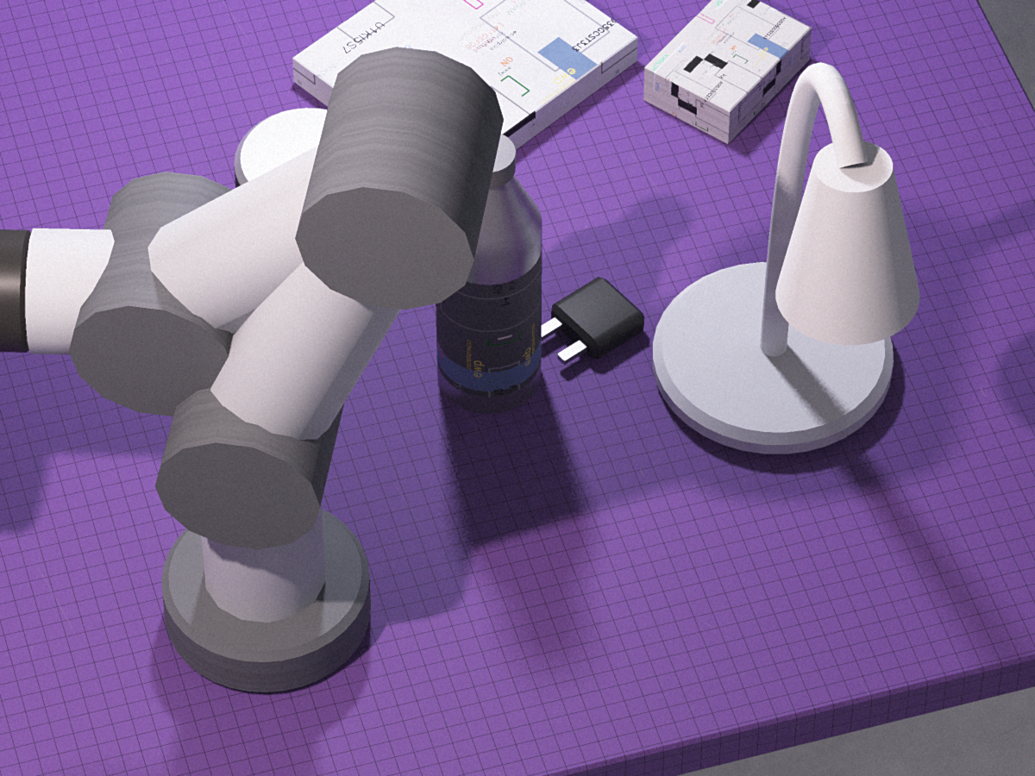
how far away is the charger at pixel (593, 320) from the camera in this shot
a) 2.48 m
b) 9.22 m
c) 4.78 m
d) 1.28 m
a)
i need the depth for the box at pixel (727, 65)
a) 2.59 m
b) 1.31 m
a)
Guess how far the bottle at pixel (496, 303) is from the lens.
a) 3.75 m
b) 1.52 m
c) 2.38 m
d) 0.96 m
c)
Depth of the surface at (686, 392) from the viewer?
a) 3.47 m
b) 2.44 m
b)
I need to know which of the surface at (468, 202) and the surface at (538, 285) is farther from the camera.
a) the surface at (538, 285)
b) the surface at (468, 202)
a)
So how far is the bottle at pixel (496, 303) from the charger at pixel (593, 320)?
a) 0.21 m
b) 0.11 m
b)
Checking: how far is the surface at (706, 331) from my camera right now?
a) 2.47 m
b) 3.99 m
a)
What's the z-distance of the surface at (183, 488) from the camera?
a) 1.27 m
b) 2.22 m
b)
